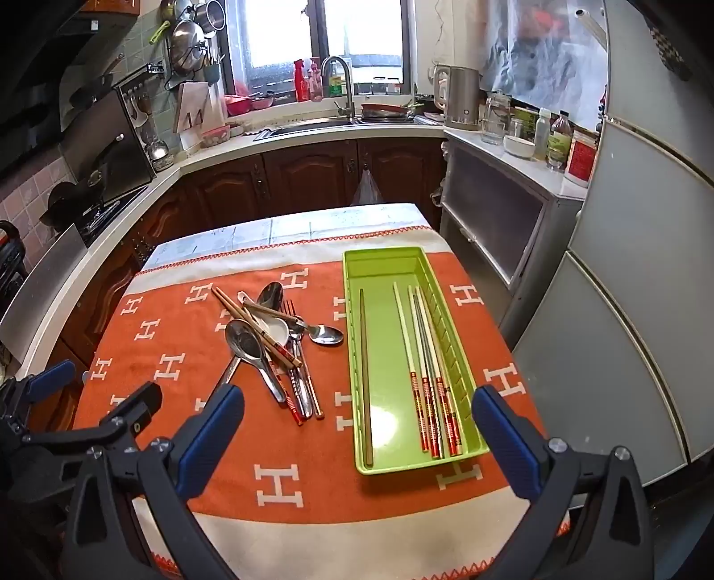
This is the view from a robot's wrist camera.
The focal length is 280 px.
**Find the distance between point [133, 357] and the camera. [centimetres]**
32.2 cm

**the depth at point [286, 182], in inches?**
38.4 in

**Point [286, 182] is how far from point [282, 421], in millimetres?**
960 mm

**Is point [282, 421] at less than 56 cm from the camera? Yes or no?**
yes

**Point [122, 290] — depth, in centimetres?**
53.4 cm

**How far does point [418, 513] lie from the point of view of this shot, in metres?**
0.193 m

